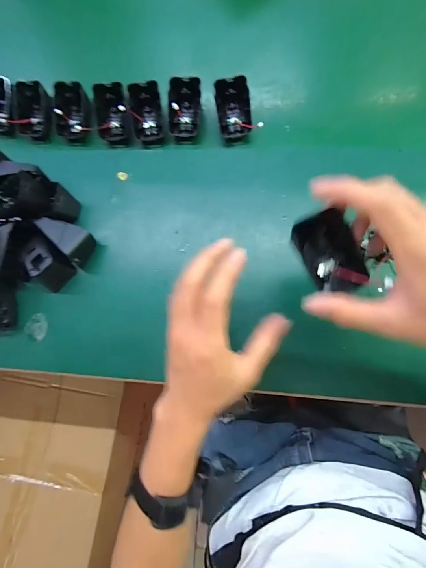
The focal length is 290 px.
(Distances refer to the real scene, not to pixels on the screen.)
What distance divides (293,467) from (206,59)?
0.909m

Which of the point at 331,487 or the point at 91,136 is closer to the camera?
the point at 331,487

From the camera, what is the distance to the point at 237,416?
0.433 m

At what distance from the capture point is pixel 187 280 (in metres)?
0.237

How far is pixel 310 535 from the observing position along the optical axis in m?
0.308

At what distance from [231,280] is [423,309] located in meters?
0.128

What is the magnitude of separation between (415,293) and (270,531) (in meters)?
0.317

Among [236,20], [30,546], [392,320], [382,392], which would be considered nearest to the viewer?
[392,320]

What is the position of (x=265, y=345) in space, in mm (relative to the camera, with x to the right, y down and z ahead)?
(46, 53, 255)

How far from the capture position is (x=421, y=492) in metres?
0.370

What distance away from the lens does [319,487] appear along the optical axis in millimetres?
351

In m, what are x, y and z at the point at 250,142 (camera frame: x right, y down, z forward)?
(0.050, -0.191, 0.395)

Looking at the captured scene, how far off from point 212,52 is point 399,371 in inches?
32.91

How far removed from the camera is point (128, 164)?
397 millimetres

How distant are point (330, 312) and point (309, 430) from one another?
0.287 m

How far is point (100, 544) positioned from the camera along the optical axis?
0.561 m

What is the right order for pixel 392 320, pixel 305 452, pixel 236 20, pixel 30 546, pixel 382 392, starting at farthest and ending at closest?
pixel 236 20
pixel 30 546
pixel 305 452
pixel 382 392
pixel 392 320

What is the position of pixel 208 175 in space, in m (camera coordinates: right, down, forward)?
(-0.005, -0.144, 0.387)

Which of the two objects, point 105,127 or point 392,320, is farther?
point 105,127

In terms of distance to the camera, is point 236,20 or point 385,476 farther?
point 236,20

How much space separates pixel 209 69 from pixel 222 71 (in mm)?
35

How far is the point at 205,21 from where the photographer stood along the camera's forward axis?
2.291 ft

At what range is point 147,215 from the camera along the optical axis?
370mm
